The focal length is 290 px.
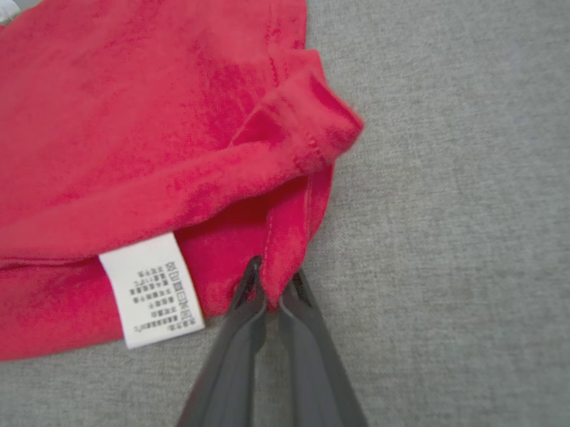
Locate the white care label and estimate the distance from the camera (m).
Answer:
(153, 288), 0.084 m

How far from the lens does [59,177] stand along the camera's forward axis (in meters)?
0.120

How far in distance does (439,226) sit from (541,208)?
3.1 cm

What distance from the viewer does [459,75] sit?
0.383 ft

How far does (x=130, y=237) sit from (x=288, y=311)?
5.2 cm

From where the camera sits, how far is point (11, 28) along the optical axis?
16.5 centimetres

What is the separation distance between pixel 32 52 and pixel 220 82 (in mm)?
136

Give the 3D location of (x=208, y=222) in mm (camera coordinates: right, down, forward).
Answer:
(-26, 3, 100)

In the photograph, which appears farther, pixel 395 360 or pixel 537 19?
pixel 537 19

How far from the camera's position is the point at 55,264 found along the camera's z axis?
100mm

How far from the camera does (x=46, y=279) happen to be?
0.100 metres

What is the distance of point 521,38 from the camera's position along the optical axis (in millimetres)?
121

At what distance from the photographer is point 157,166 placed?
0.115 meters

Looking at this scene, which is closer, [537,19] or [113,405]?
[113,405]

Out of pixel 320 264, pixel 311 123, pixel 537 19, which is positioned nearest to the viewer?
pixel 311 123

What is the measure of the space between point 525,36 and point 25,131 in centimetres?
23.1

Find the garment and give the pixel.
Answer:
(95, 147)

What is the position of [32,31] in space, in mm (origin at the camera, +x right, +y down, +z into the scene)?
(-153, -111, 163)

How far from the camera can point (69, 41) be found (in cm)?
15.6
